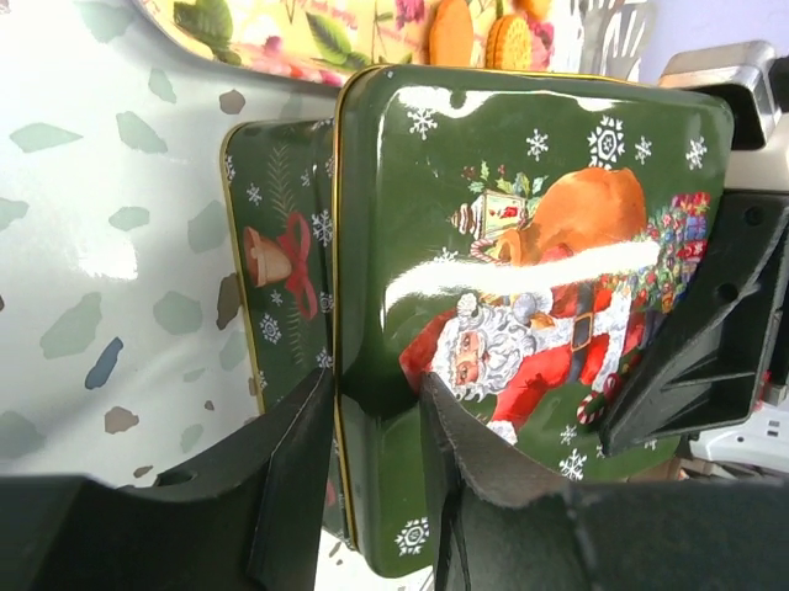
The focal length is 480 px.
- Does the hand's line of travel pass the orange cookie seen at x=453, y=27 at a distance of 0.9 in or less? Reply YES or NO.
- NO.
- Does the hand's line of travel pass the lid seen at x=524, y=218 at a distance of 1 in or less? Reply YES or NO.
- NO.
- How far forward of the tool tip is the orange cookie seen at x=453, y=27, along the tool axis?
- Looks like 0.177 m.
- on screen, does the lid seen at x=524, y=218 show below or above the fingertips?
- The lid seen at x=524, y=218 appears above the fingertips in the photo.
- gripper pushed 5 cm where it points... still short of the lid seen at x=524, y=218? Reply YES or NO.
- NO.
